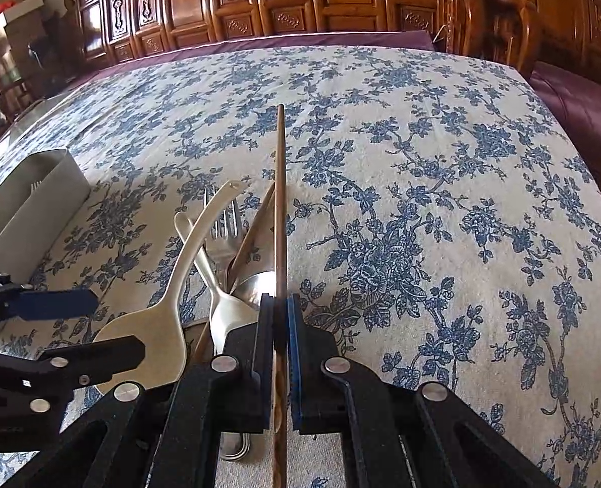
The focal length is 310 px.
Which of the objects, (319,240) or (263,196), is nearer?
(319,240)

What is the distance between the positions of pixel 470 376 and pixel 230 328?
12.6 cm

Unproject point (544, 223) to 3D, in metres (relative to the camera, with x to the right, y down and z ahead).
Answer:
(0.191, -0.013, 0.186)

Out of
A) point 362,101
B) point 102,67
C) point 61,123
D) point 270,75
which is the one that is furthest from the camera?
point 102,67

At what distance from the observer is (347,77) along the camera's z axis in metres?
0.37

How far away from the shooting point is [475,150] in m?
0.25

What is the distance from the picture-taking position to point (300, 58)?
444mm

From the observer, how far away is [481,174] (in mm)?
226

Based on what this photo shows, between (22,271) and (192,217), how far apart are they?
0.18 m

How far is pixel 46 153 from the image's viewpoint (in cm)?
26.3

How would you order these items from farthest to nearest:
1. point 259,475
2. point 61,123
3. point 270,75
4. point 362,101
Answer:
point 61,123
point 270,75
point 362,101
point 259,475

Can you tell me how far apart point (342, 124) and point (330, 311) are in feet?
0.65

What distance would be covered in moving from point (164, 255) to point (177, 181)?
0.281 ft

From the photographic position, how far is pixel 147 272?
0.659 ft

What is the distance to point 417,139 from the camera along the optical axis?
0.26 metres

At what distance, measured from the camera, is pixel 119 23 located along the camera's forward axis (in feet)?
3.62

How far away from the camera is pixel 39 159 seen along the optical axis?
267 mm

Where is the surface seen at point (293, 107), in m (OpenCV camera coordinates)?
(-0.006, -0.153, 0.325)

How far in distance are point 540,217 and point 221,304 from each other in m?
0.24

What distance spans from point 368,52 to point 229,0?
0.93 m

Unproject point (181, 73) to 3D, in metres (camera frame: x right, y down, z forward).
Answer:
(-0.219, -0.318, 0.486)

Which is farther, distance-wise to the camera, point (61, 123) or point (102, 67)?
point (102, 67)

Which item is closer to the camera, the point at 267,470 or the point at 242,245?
the point at 267,470
